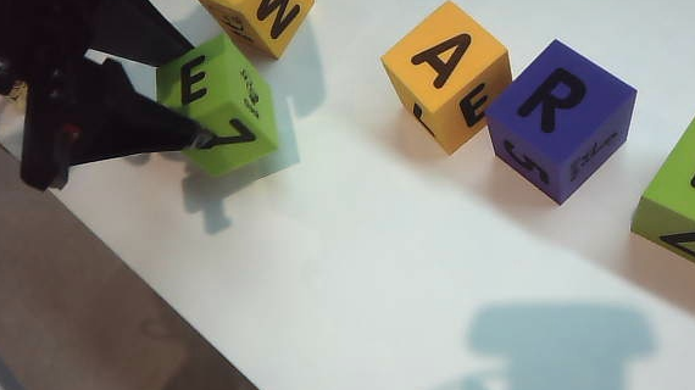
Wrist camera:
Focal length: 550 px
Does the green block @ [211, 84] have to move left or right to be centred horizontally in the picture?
right
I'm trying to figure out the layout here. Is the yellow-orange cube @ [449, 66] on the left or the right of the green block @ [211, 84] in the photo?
right
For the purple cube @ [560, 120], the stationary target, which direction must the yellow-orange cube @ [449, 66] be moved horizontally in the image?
right
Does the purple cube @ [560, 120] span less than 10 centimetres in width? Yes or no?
yes
